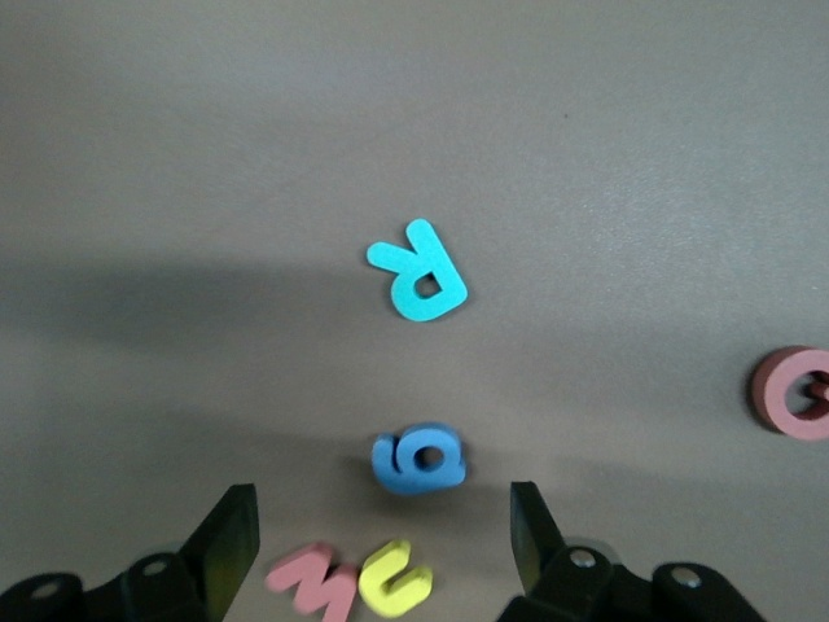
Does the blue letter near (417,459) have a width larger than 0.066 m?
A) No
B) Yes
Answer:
A
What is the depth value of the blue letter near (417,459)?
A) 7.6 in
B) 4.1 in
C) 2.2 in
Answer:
A
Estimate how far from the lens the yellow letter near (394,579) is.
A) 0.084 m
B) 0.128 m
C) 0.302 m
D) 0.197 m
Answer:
D
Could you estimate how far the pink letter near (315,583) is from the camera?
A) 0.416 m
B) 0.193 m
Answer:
B
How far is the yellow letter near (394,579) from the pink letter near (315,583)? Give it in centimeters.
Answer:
3.1 cm.
